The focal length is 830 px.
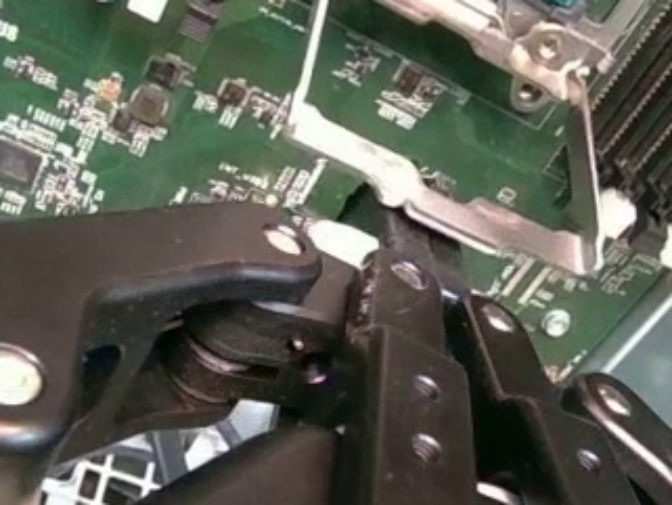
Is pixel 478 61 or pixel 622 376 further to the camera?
pixel 622 376

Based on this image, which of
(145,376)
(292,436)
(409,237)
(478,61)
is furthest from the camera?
(478,61)

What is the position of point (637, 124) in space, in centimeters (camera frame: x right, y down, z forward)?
(7.1, -3.0, 19.6)

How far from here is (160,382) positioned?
0.351 feet

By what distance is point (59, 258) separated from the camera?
87mm

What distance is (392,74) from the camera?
19.2cm

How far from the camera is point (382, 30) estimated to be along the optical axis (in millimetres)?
186

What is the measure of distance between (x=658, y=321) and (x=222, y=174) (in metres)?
0.122

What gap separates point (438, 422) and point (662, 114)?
0.445 ft

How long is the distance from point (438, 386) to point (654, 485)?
3.5 cm

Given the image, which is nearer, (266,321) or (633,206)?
(266,321)

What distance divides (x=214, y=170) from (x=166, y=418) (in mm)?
108

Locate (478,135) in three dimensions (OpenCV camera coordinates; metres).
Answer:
(0.034, -0.028, 0.200)

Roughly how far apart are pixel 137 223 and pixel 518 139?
0.405 ft

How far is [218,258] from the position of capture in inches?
4.02

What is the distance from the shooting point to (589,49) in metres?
0.186

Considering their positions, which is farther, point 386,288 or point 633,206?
point 633,206

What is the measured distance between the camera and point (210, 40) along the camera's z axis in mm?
187

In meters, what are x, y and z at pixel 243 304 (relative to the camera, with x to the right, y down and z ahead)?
(-0.012, 0.007, 0.108)

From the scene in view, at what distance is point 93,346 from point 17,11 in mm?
124

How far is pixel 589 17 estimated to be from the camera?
0.602 feet

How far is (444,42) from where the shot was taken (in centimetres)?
18.8

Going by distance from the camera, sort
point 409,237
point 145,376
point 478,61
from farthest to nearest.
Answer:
point 478,61 → point 409,237 → point 145,376
